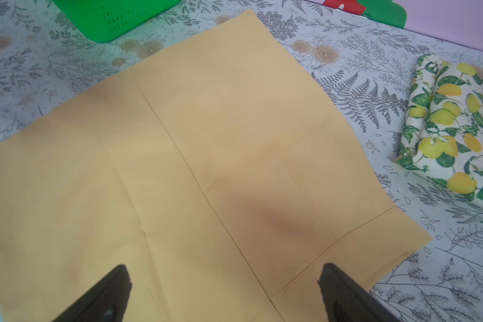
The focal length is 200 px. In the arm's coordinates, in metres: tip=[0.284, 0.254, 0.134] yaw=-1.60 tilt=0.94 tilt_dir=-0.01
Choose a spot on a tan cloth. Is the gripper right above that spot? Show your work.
Tan cloth: at (198, 173)
Where the gripper would land: (228, 276)
Error right in the image ≈ -0.038 m
Error up in the image ≈ 0.107 m
Image right, in the arm's axes = (cos(yaw), sin(yaw)) = (cos(-1.60), sin(-1.60)) = (-0.029, -1.000)
Image up, in the arm's axes = (-sin(yaw), cos(yaw)) = (1.000, -0.029)
Move = error right × image right + error up × image up = -0.038 × (-0.029, -1.000) + 0.107 × (1.000, -0.029) = (0.108, 0.035) m
Target = tip + move = (0.284, 0.254) + (0.108, 0.035) = (0.392, 0.289) m
Length of the move = √(0.108² + 0.035²) = 0.114 m
Lined up (within 0.02 m)? 0.114 ≥ 0.02, so no
